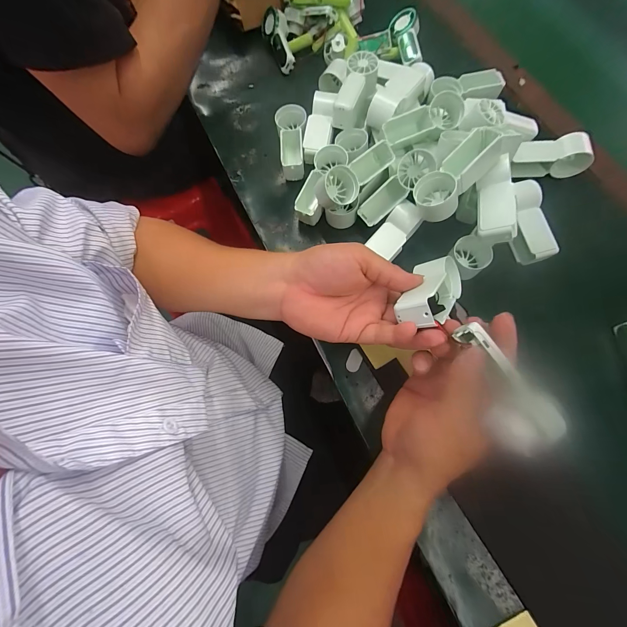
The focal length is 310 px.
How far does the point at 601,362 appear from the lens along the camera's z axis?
13.11 inches

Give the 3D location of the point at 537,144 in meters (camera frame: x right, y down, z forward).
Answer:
(0.269, -0.204, 0.367)

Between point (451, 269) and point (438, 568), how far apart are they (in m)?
0.27

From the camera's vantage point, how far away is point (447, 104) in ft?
1.17

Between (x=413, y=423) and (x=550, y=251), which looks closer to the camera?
(x=413, y=423)

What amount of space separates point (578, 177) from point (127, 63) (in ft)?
1.78

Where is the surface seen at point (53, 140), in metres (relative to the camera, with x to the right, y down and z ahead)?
(-0.454, -0.303, 0.534)

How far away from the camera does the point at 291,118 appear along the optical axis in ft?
1.31

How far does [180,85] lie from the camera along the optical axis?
0.37 metres

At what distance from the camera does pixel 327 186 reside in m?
0.34

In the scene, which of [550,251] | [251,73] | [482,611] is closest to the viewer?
[482,611]

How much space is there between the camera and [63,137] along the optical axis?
0.53m

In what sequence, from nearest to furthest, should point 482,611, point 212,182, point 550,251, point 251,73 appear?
1. point 482,611
2. point 550,251
3. point 251,73
4. point 212,182

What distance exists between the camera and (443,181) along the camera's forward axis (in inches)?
12.48

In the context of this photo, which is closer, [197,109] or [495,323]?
[495,323]

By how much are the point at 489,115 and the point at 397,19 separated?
9.58 inches

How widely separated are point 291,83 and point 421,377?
0.44 metres

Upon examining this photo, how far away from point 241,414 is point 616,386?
39.7 cm

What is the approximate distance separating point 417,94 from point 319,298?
0.33 m

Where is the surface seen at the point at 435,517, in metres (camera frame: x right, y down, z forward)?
(0.113, 0.190, 0.284)

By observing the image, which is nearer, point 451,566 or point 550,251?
point 451,566

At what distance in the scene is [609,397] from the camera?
0.32m

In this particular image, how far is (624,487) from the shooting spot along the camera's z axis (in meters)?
0.29
